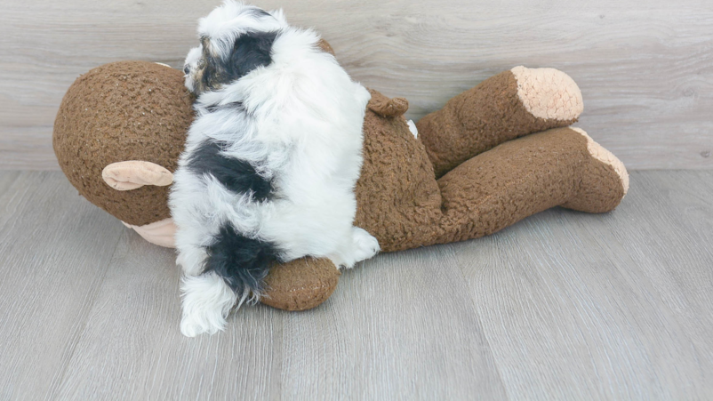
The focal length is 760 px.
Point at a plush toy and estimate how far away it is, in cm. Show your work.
Pixel: (396, 180)
Opposite edges: (58, 153), (627, 175)
Size in the image = √((627 − 58)² + (175 − 153)²) = 569 px
Real size ≈ 52.0 cm
Depth = focal length × real size ÷ size in the image = 760 × 52.0 ÷ 569 = 69.5 cm
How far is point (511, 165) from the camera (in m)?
0.705
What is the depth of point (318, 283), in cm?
62.0
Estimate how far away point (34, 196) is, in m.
0.814
